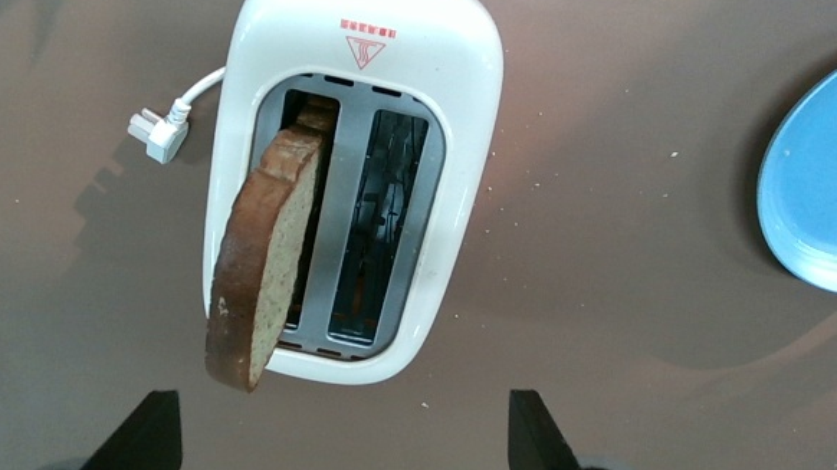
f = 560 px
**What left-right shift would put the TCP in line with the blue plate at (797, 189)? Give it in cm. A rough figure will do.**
32 cm right

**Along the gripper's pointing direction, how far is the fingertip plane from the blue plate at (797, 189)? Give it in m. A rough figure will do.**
0.26 m

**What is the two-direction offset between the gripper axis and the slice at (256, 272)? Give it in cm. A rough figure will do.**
4 cm left and 3 cm up

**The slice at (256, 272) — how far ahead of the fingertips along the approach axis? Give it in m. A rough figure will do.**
0.05 m

